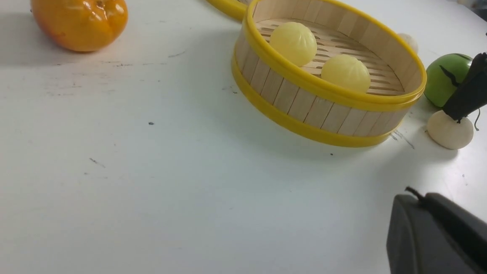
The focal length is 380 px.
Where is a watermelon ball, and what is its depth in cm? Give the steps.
Position in the image: (447, 71)
Edges: (427, 97), (460, 54)
Size in the image = √((460 − 427)² + (97 − 54)²) = 54 px
True size ≈ 6.8 cm
Depth = focal length × true size ÷ size in the image = 380 × 6.8 ÷ 54 = 47.9 cm
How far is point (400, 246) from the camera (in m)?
0.10
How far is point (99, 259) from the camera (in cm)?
23.5
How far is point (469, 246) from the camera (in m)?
0.09
